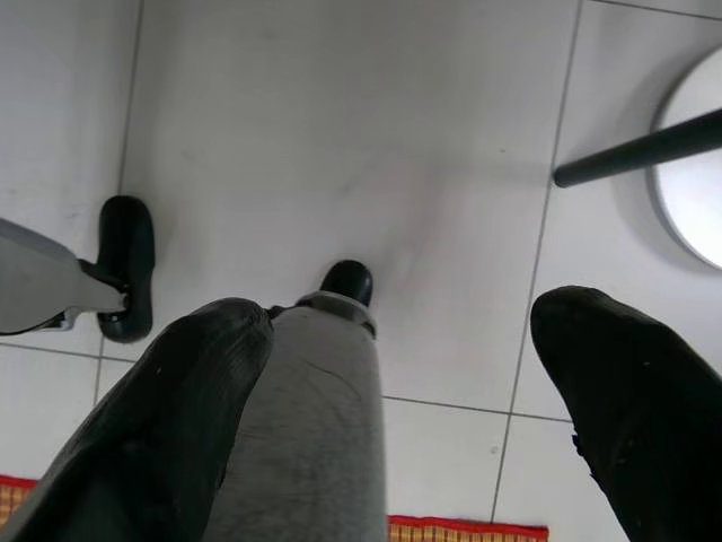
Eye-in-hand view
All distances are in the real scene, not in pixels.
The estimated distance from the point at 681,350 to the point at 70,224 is 67 cm.
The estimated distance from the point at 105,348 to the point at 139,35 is 41 cm.
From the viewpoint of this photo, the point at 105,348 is 61 cm away.
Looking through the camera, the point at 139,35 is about 58 cm away.
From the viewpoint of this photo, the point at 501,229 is 61 cm away.
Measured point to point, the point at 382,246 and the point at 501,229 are 16 cm apart.
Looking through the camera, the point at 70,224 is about 59 cm away.
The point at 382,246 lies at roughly 61 cm from the camera.
